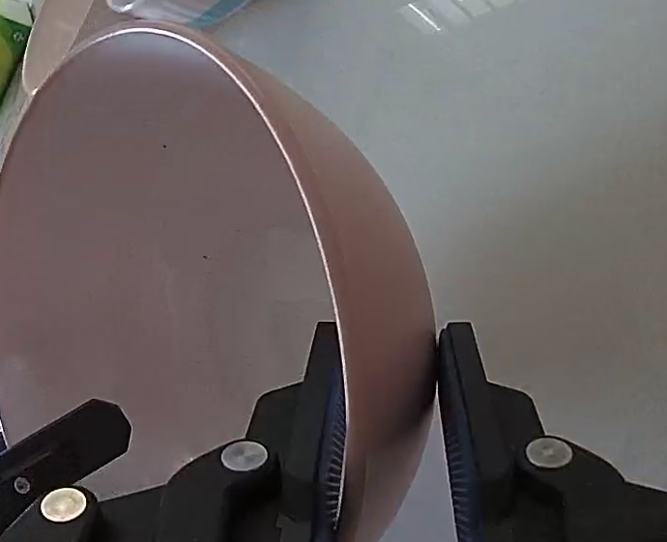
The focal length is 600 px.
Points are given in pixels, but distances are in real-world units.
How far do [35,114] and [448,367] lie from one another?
146 millimetres

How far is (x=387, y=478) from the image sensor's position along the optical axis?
10.3 cm

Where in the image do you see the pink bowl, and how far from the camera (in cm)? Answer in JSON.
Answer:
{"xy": [159, 259], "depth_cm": 19.9}

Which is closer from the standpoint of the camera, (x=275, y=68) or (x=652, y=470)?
(x=652, y=470)

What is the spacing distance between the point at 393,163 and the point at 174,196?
81 millimetres

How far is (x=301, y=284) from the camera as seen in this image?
18.1 cm

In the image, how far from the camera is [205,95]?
158 mm

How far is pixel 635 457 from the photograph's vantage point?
14.6cm

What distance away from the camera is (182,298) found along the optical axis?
0.203 metres

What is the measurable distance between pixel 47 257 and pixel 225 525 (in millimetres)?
157

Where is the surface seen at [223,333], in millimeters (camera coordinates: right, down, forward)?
(-37, 22, 198)

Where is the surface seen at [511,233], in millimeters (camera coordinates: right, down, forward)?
(56, -11, 181)

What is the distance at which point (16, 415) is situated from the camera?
194 mm

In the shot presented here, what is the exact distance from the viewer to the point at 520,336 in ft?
0.574

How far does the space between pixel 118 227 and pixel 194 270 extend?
3.0 cm

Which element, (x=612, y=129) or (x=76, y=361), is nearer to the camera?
(x=612, y=129)

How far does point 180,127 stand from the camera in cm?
16.9

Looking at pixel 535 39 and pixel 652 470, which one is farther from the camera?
pixel 535 39
